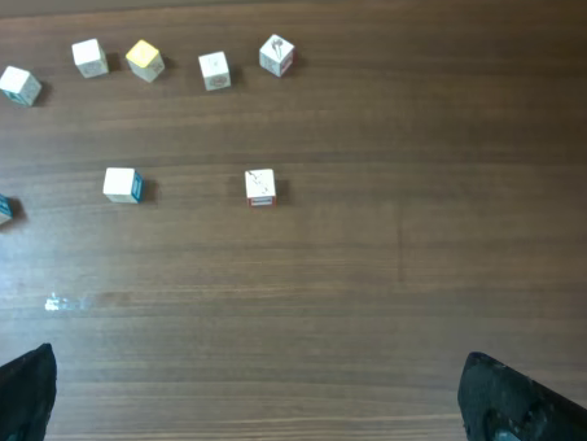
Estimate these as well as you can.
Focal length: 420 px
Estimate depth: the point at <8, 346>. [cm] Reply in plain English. It's 40.5 centimetres away.
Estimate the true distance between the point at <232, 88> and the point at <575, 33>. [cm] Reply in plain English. ~44.1 centimetres
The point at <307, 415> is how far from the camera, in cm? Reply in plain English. Around 40.6 centimetres.
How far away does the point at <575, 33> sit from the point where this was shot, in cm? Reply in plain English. The point at <575, 33> sits about 55.8 centimetres away.
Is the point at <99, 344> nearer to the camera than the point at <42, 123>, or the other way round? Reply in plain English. The point at <99, 344> is closer to the camera.
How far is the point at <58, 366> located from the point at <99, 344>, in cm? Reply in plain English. approx 4.4 centimetres
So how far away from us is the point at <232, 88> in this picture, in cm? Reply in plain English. Its depth is about 50.6 centimetres.
